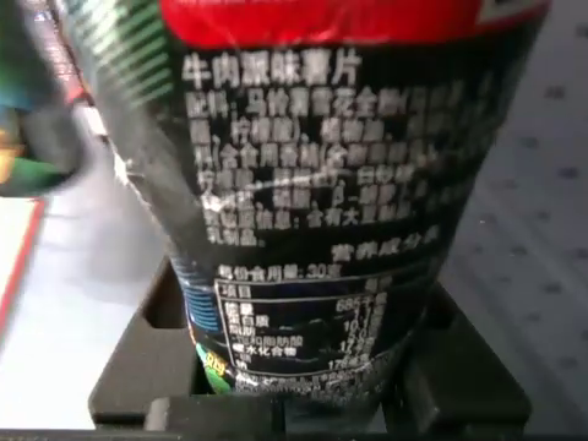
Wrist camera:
**Question:** How much distance separates the camera from the point at column 99, row 179 in centimetres?
**Answer:** 37 centimeters

**Question:** Straight-line distance, the point at column 539, row 206 to the point at column 550, row 137 in centimetres?
**Answer:** 4 centimeters

**Question:** What is the distance between the point at column 55, row 331 and the point at column 583, row 107, measured point to point in centimetres?
**Answer:** 31 centimeters

**Question:** What's the depth of the point at column 5, row 415 in this frame in centimetres?
**Answer:** 20 centimeters

**Question:** Next: the point at column 550, row 137 or the point at column 55, row 331, which is closer to the camera?
**Answer:** the point at column 550, row 137

**Question:** I'd like the distance from the camera to the point at column 539, row 206. I need it in centimetres.
**Answer:** 22 centimeters

**Question:** Could you estimate how far the point at column 7, row 341 is from the camera in centimetres?
**Answer:** 23 centimeters

**Question:** depth from camera for the point at column 583, row 107
I need it in centimetres.
**Answer:** 19 centimeters

